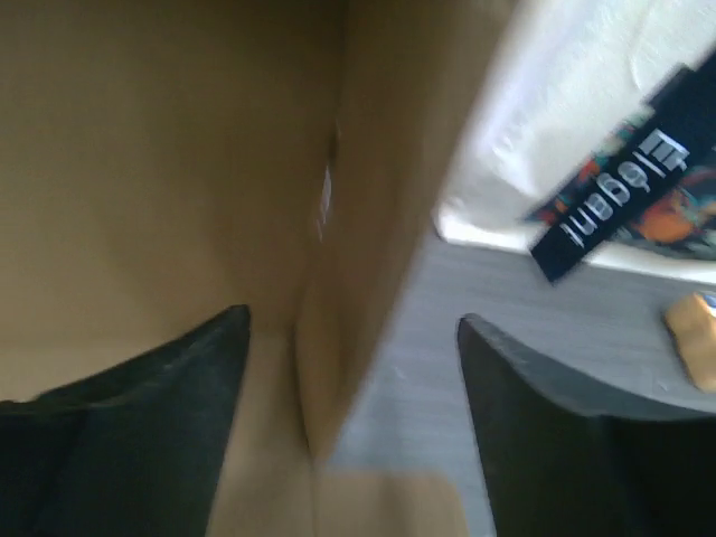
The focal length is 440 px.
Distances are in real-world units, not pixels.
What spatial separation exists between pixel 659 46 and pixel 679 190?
4.32 inches

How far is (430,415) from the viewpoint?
23.2cm

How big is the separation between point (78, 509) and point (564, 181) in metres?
0.294

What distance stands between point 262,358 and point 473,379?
0.128 meters

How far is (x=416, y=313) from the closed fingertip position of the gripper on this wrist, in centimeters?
12.8

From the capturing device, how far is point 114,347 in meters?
0.206

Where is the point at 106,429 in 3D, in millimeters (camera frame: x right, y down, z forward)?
(-39, 25, 67)

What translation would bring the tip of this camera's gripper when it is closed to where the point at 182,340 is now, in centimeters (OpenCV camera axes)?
(-4.2, 0.0, -3.9)

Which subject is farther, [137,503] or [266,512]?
[266,512]

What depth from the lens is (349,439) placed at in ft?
0.695

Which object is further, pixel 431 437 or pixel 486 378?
pixel 431 437

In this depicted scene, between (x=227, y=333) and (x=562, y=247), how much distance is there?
25.3 centimetres

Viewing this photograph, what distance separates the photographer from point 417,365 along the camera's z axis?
249 mm

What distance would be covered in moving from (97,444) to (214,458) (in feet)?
0.191

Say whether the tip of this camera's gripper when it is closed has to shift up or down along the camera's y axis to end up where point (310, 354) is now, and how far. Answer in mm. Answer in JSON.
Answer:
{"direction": "down", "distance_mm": 25}

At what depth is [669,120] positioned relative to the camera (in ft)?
0.755

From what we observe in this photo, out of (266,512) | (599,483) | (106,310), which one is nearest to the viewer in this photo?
(599,483)

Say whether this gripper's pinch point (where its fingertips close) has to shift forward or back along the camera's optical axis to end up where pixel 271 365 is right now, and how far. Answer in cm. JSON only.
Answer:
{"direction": "forward", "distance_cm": 7.4}

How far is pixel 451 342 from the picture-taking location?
26.5cm

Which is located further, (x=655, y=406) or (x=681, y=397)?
(x=681, y=397)

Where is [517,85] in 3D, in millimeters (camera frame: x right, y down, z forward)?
(95, -110, 263)

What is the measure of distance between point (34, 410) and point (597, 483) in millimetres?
81

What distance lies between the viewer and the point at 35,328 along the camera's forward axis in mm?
201

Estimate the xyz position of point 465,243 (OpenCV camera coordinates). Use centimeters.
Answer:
(7.8, -1.8, 32.4)

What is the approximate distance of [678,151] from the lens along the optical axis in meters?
0.234

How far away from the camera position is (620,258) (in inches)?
14.05

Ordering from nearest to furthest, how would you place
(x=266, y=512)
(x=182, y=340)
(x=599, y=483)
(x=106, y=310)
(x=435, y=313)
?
(x=599, y=483)
(x=182, y=340)
(x=266, y=512)
(x=106, y=310)
(x=435, y=313)
